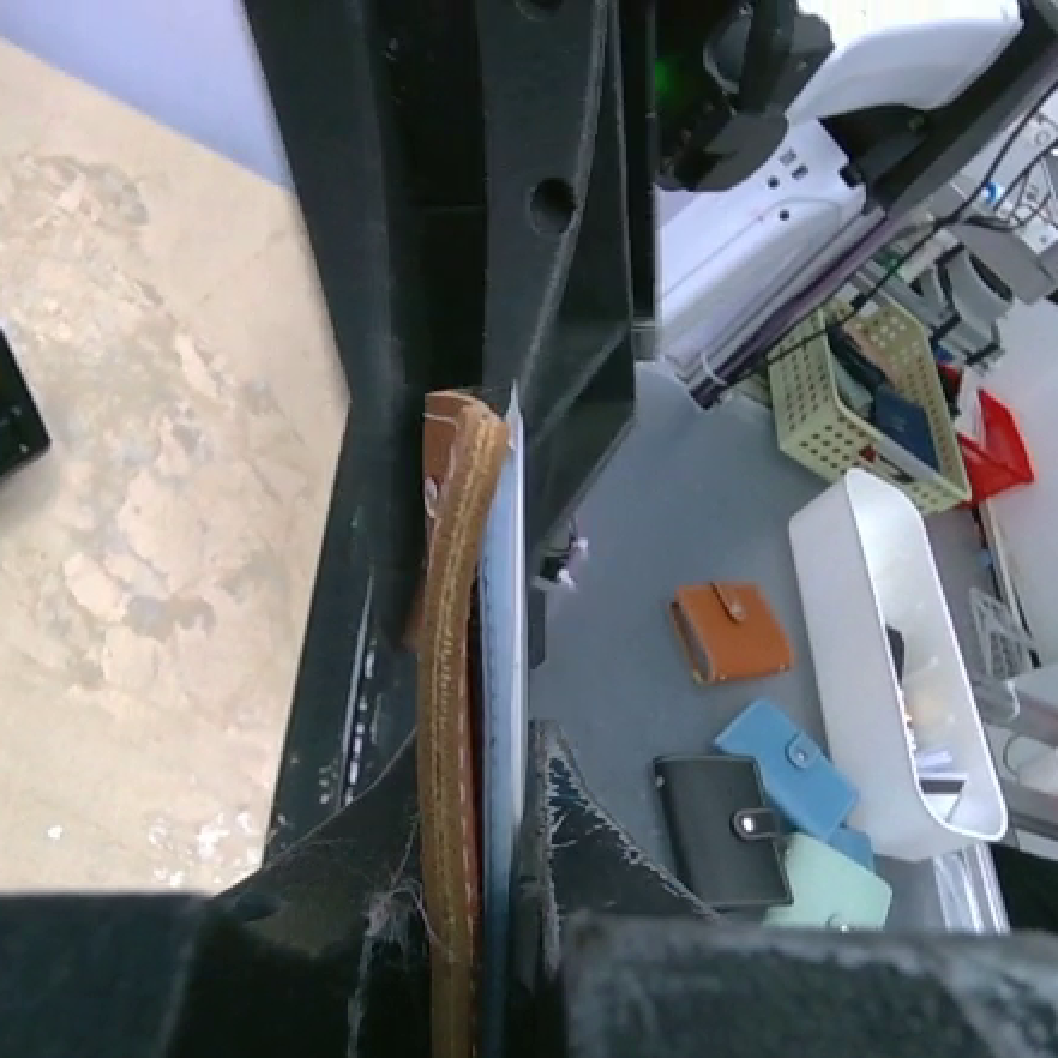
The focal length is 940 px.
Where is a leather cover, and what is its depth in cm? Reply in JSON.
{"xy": [814, 797], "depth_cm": 67.6}
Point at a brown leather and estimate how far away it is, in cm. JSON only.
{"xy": [728, 629], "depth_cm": 73.1}
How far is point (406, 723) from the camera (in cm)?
55.6
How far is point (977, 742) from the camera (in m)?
0.746
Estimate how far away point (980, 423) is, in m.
3.032
